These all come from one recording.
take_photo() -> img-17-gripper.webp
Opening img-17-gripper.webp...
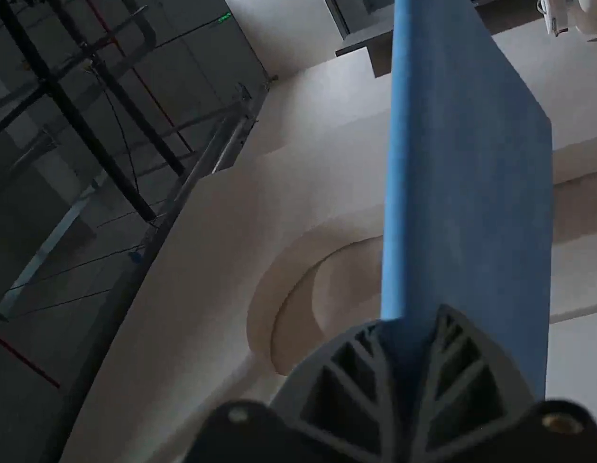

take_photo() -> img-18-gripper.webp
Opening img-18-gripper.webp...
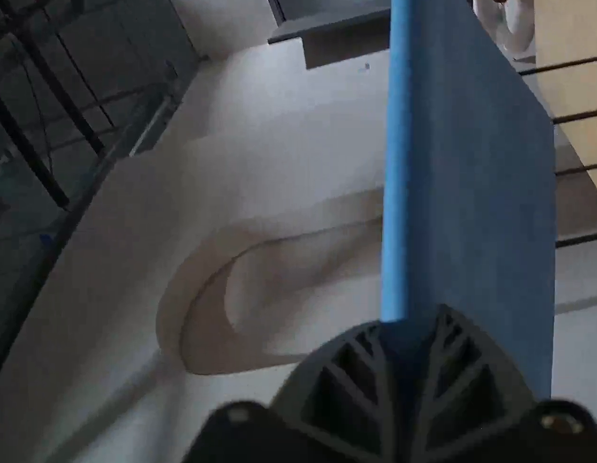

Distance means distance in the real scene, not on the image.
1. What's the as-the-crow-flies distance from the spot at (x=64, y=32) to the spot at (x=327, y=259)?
approx. 438 centimeters
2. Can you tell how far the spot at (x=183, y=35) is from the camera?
approx. 462 centimeters
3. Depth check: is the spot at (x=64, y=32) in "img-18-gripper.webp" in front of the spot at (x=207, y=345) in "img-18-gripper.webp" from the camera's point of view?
no
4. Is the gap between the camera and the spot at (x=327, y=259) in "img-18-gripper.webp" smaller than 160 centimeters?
no
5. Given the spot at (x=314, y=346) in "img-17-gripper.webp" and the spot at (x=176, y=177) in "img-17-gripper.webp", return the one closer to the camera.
the spot at (x=314, y=346) in "img-17-gripper.webp"
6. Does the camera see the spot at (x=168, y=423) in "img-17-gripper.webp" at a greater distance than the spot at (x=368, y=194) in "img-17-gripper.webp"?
no
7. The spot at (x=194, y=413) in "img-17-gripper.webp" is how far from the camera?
approx. 173 centimeters
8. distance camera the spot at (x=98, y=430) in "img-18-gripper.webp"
approx. 170 centimeters
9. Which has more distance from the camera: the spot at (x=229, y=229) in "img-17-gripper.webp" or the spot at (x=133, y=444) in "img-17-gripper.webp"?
the spot at (x=229, y=229) in "img-17-gripper.webp"
